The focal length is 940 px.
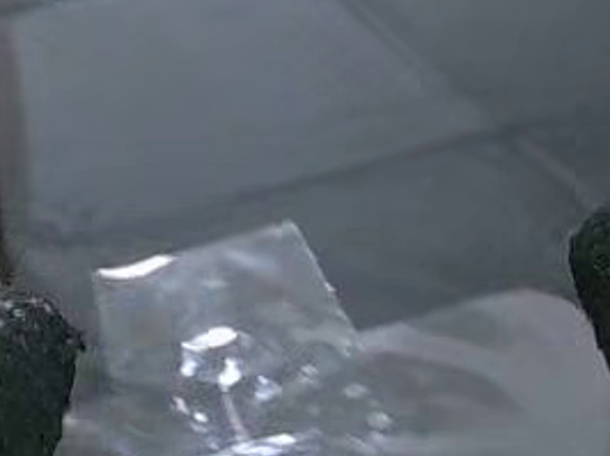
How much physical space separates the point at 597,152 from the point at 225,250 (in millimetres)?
115

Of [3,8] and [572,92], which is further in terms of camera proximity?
[3,8]

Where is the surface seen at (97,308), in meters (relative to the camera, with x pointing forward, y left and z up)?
(0.242, 0.054, -0.021)

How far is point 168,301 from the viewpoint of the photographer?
0.241 meters

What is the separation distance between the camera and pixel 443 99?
31.8 centimetres

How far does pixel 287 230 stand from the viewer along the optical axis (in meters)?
0.263

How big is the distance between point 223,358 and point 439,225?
0.073 meters

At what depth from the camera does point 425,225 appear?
0.258 meters

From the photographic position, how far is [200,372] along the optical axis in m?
0.217

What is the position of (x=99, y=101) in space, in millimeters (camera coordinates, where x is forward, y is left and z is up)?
(343, 75, 46)

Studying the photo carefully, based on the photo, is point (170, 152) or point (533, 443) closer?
point (533, 443)

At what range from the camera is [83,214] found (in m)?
0.281

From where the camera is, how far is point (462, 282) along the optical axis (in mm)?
236

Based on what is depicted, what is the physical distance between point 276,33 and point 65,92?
0.087 m

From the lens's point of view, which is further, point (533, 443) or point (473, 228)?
point (473, 228)

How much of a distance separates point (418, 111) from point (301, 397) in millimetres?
136

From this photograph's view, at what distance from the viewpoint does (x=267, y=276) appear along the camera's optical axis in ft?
0.806
